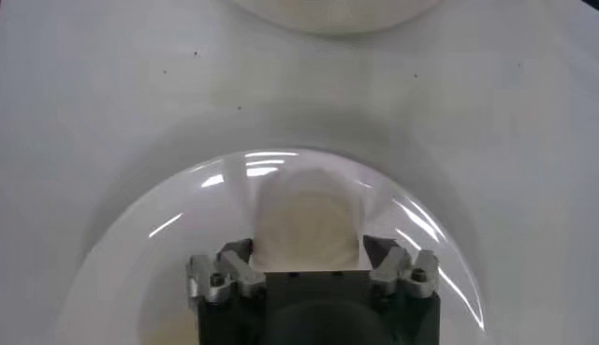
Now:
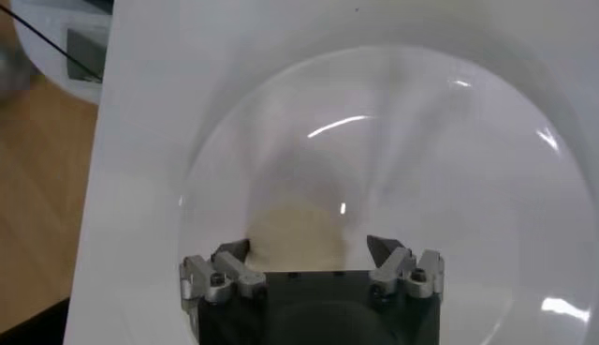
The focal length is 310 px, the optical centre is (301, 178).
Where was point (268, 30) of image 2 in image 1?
[151, 136]
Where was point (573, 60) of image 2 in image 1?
[445, 140]
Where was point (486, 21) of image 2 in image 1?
[362, 110]
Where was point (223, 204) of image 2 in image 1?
[110, 327]
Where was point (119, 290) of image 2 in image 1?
out of view
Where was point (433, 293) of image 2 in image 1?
on the gripper
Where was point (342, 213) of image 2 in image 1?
hidden
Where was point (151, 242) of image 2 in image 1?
out of view
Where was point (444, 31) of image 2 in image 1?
[324, 123]
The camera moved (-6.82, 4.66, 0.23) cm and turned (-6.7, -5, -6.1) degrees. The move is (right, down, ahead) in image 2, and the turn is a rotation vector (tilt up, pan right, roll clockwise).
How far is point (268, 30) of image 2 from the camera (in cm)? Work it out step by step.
Match in image 1: (151, 136)
Lens distortion: small
Without the rotation = (151, 136) rotated by (6.7, 5, 6.1) degrees = (187, 86)
Disparity in x = 187 − 268 = -81 px
Pixels from centre = 187 − 301 = -114 px
Depth = (focal length × move right − pixels from centre × move ahead) / disparity = (310 × (-6.82) − (-114) × 0.23) / (-81) = (-2114.2 − (-26.22)) / (-81) = -2087.98 / (-81) = 25.8 cm
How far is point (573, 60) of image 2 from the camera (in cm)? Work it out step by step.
Match in image 1: (445, 140)
Lens distortion: small
Without the rotation = (445, 140) rotated by (6.7, 5, 6.1) degrees = (488, 118)
Disparity in x = 488 − 573 = -85 px
Pixels from centre = 488 − 301 = 187 px
Depth = (focal length × move right − pixels from centre × move ahead) / disparity = (310 × (-6.82) − 187 × 0.23) / (-85) = (-2114.2 − 43.01) / (-85) = -2157.21 / (-85) = 25.4 cm
